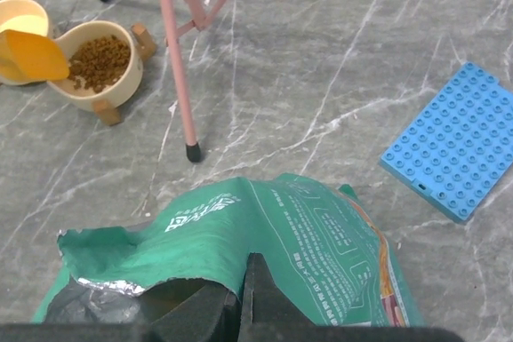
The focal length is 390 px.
<question>How wide is the blue studded plate from the gripper's point of view?</question>
<answer>13 centimeters</answer>
<question>How far from the camera would you say the yellow scoop is?</question>
<answer>47 centimeters</answer>
<question>Measure the straight-line distance from the blue studded plate at (457,148) to the yellow scoop at (30,59).</question>
<answer>54 centimeters</answer>
